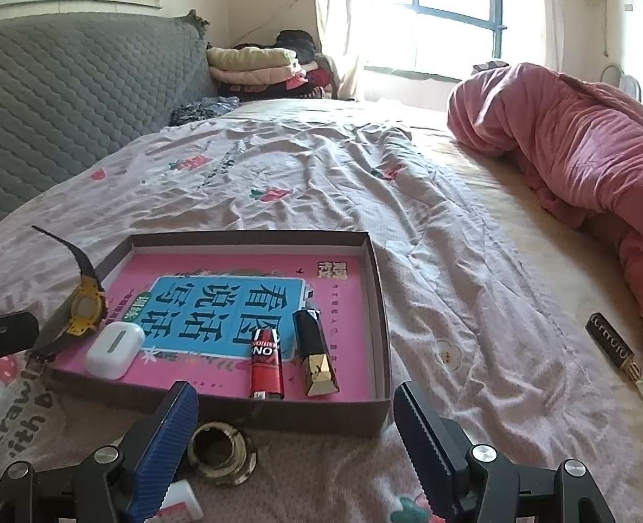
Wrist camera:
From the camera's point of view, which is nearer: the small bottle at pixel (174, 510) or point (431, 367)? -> The small bottle at pixel (174, 510).
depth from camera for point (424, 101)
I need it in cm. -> 262.1 cm.
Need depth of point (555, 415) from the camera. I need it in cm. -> 21.0 cm.
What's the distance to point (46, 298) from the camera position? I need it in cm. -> 31.0 cm.
